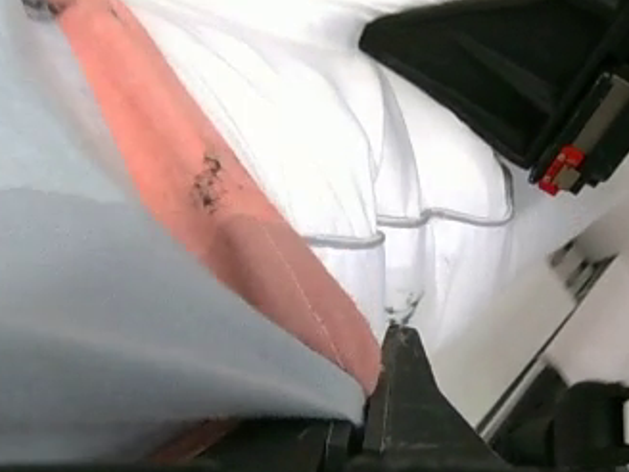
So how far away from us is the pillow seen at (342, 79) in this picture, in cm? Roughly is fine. 25
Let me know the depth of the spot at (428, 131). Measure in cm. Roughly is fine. 26
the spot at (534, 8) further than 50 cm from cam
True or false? False
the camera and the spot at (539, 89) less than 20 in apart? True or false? True
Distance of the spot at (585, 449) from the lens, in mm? 561
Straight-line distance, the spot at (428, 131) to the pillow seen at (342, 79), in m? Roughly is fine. 0.04
